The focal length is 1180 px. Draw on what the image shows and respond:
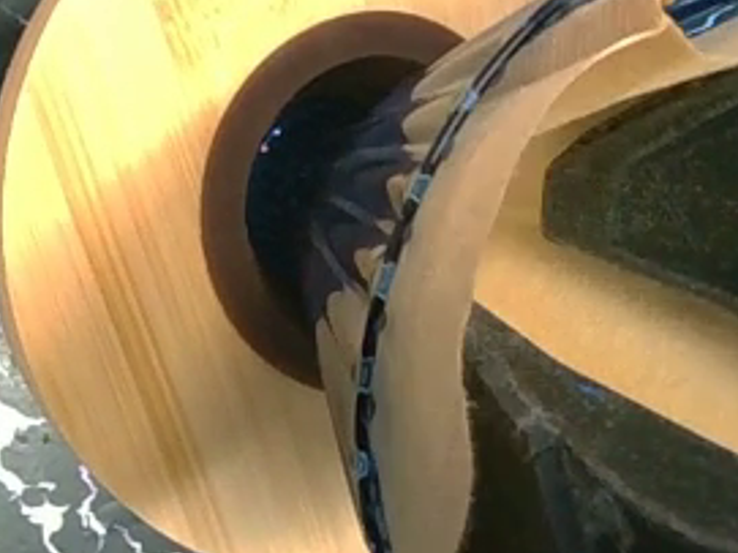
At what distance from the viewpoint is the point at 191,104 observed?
0.555 ft

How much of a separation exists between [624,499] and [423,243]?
5.4cm

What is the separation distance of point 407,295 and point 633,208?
0.050 meters

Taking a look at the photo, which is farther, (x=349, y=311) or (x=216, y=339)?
(x=216, y=339)

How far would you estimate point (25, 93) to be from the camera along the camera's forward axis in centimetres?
15.6

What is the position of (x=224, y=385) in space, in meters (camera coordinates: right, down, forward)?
(-0.022, 0.016, 0.179)

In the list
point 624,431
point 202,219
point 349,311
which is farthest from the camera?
point 202,219

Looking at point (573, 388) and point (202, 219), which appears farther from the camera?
point (202, 219)

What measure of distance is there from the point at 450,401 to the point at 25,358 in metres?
0.072

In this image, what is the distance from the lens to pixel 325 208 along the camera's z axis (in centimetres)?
16.9

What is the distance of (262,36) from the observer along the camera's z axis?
0.569 ft

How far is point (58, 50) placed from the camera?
0.517ft

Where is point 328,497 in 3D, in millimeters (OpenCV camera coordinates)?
(-7, 34, 191)

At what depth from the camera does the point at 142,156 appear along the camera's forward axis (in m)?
0.167

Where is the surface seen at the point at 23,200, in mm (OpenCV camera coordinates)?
(-48, -10, 158)

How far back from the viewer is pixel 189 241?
0.566ft

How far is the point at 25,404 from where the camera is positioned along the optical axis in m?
0.310

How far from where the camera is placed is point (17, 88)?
156 millimetres

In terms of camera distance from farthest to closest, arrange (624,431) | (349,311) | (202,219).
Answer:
1. (202,219)
2. (349,311)
3. (624,431)

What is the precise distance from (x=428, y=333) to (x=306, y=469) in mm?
69

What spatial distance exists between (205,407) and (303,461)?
1.9 centimetres

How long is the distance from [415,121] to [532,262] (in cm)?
3.6

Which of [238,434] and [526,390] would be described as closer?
[526,390]
